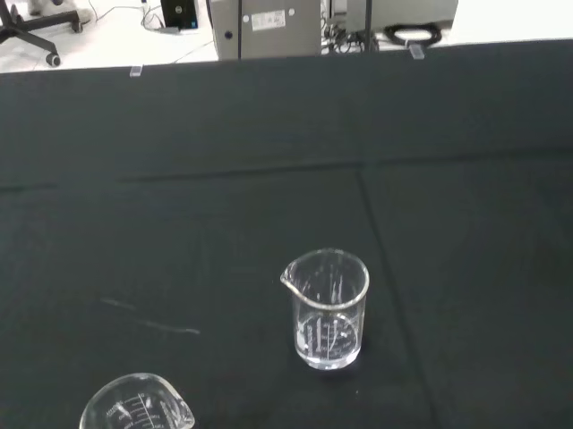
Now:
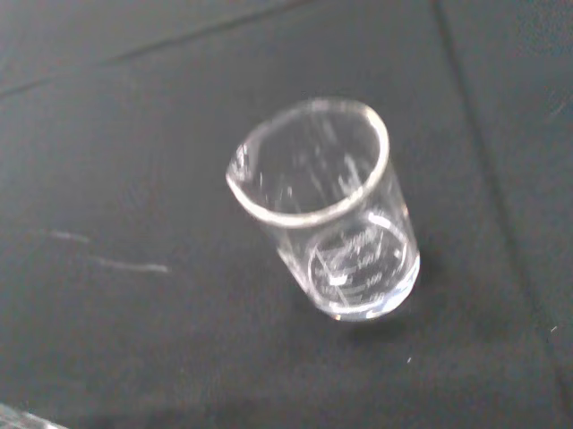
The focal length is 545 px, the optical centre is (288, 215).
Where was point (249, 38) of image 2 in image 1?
[242, 184]
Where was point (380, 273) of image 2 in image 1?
[347, 342]
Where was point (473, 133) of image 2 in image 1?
[386, 273]
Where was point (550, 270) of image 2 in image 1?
[426, 351]
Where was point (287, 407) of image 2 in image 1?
[289, 414]
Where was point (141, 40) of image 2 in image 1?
[157, 166]
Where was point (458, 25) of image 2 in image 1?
[377, 208]
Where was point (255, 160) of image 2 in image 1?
[294, 273]
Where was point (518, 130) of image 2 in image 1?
[410, 276]
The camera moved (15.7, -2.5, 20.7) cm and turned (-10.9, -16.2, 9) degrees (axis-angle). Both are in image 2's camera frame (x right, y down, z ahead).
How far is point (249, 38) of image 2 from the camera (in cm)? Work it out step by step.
In image 1: (242, 184)
Lens distortion: small
Without the rotation = (242, 184) rotated by (10.9, 16.2, -9) degrees = (385, 71)
Disparity in x = 385 - 249 = 136 px
Pixels from centre = 385 - 288 = 97 px
Depth = (focal length * move right - pixels from centre * move ahead) / disparity = (545 * 15.7 - 97 * 20.7) / 136 = (8556.5 - 2007.9) / 136 = 6548.6 / 136 = 48.2 cm
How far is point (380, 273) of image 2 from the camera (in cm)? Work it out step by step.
In image 1: (347, 342)
Lens distortion: small
Without the rotation = (347, 342) rotated by (10.9, 16.2, -9) degrees = (521, 218)
Disparity in x = 521 - 380 = 141 px
Pixels from centre = 521 - 288 = 233 px
Depth = (focal length * move right - pixels from centre * move ahead) / disparity = (545 * 15.7 - 233 * 20.7) / 141 = (8556.5 - 4823.1) / 141 = 3733.4 / 141 = 26.5 cm
